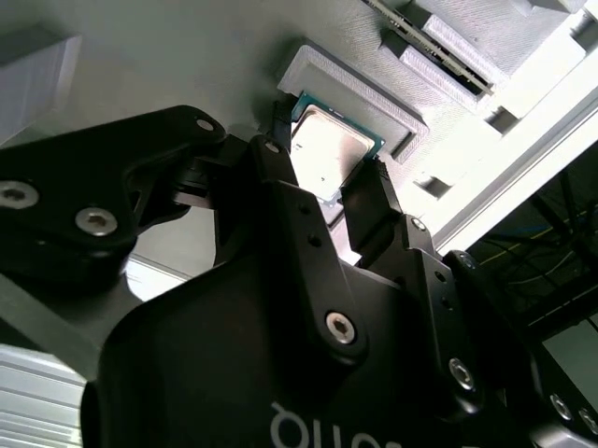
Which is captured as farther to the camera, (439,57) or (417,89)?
(417,89)

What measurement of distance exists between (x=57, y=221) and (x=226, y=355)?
0.119 ft

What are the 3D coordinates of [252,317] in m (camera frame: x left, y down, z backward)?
(0.008, 0.018, -0.070)

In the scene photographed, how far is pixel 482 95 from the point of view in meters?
0.12

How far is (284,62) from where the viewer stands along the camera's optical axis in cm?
13.4

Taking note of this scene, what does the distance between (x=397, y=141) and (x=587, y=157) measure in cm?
124.7

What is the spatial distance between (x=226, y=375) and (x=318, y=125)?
4.12 inches

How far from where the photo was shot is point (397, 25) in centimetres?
11.5

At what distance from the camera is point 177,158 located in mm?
98

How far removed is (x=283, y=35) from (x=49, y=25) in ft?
0.27

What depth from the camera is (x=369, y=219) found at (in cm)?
14.2

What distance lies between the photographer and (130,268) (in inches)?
8.29

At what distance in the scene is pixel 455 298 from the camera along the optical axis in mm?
98

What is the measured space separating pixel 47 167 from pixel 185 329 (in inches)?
1.63

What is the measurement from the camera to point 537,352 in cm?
9.7

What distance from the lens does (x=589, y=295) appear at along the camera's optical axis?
1031 mm

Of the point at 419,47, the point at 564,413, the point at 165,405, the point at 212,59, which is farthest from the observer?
the point at 212,59

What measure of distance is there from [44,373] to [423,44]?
329 mm

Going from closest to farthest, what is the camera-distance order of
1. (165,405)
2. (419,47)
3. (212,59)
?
(165,405) → (419,47) → (212,59)

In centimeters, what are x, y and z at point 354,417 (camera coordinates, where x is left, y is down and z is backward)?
(-1.0, 3.4, -6.3)

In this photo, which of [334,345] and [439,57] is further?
[439,57]

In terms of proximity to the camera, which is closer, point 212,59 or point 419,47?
point 419,47

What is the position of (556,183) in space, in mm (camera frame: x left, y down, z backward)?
(-777, -118, -1097)
